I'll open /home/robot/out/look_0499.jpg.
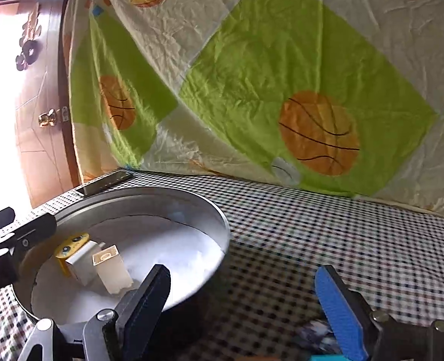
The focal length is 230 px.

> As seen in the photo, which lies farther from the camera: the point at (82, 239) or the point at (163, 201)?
the point at (163, 201)
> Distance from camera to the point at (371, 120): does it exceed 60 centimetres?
no
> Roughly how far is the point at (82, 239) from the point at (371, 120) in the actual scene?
around 49.1 centimetres
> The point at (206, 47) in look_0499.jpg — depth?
around 42.3 centimetres
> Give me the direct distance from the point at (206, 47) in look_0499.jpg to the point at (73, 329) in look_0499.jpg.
around 48.8 centimetres
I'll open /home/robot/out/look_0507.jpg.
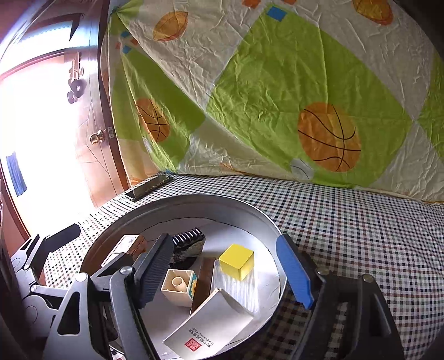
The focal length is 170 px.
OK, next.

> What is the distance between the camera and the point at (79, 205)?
around 115.4 centimetres
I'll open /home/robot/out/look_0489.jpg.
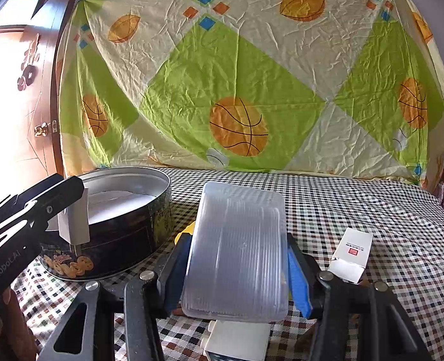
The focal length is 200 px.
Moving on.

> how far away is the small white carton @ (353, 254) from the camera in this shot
around 16.5 centimetres
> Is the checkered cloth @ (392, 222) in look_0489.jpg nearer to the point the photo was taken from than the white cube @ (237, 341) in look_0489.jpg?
no
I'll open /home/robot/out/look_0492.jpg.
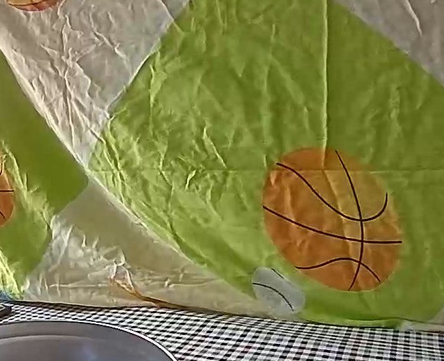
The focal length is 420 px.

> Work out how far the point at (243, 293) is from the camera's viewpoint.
around 49.9 centimetres
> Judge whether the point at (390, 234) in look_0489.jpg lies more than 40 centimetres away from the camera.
no
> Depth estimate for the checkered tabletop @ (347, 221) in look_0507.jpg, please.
around 25.9 centimetres
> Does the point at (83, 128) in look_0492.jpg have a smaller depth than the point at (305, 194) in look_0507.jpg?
no
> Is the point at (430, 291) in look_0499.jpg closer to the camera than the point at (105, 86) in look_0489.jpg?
yes
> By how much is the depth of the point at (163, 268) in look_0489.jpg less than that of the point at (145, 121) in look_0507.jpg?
41.7 centimetres
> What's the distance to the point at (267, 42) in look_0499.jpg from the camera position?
around 37.1 centimetres
